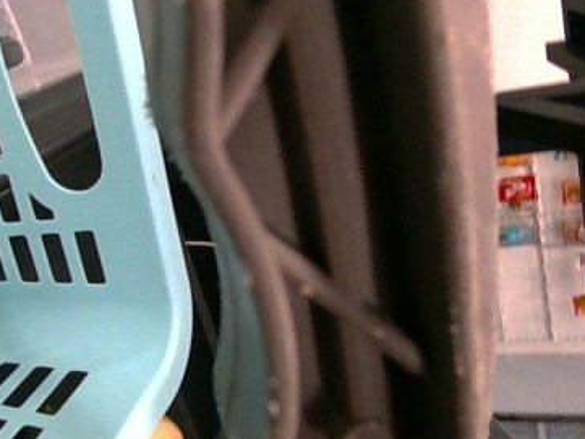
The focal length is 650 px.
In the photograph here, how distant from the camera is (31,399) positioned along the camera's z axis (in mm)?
234

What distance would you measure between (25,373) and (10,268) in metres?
0.05

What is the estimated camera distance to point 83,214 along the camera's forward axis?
0.26 m

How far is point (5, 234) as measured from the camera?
0.874 feet

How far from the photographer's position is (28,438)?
222mm

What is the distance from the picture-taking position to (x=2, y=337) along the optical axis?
0.26 meters

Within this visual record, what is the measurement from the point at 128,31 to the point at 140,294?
102 millimetres

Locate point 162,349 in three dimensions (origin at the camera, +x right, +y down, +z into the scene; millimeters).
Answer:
(-49, 49, 247)

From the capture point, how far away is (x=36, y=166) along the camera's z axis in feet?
0.83

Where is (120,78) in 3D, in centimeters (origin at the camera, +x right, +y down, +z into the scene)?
(-6.1, -5.0, 22.6)

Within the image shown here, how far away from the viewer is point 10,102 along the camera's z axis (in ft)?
0.81

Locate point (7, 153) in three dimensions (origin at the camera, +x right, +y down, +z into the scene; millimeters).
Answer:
(-114, -27, 255)

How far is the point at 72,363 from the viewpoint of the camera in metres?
0.25

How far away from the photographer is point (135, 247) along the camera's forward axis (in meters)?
0.25
